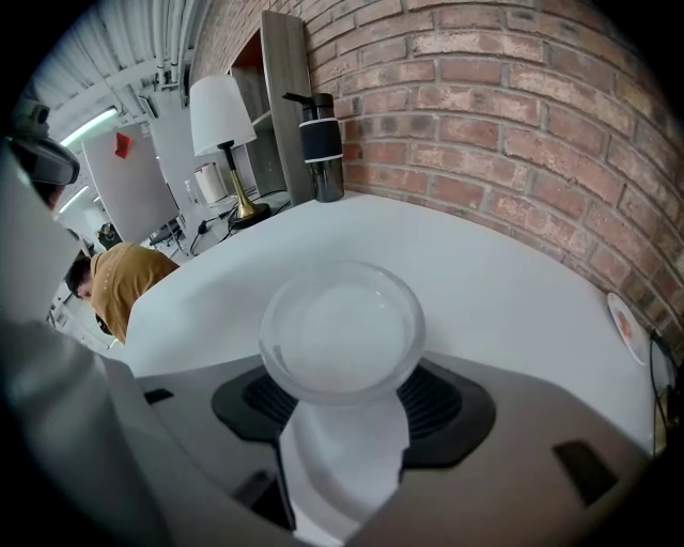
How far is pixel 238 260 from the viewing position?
23.8cm

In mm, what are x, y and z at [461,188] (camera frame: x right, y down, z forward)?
(227, -164, 259)

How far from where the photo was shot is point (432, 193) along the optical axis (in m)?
0.308

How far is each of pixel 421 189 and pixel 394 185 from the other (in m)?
0.068

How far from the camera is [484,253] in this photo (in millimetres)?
202

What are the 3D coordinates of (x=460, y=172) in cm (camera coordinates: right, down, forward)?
(21.8, -19.0, 24.3)

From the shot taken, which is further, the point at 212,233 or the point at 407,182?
the point at 212,233

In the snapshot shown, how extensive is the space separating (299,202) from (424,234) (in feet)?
1.275

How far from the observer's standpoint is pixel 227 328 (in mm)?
145

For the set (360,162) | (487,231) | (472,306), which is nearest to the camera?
(472,306)

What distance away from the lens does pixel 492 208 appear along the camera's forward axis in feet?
0.771

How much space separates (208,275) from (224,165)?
1.067 metres

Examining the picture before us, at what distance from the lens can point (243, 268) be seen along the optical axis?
0.219 metres

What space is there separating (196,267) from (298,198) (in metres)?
0.344

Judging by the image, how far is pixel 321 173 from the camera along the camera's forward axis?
0.340 meters

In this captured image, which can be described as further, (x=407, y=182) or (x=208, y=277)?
(x=407, y=182)

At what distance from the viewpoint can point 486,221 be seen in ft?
0.836
